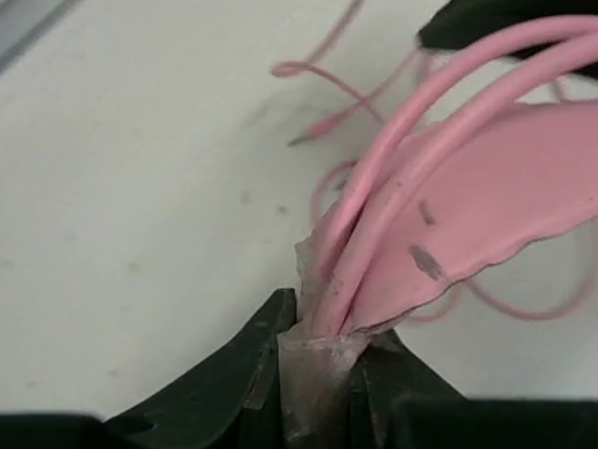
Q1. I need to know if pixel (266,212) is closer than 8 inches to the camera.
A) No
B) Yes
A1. A

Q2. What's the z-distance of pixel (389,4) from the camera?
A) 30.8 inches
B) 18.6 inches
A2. B

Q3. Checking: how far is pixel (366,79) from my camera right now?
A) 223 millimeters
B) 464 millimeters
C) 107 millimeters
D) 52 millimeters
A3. B

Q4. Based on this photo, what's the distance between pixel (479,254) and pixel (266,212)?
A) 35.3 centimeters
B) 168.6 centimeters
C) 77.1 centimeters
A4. A

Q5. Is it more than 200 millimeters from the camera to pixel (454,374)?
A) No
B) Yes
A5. B

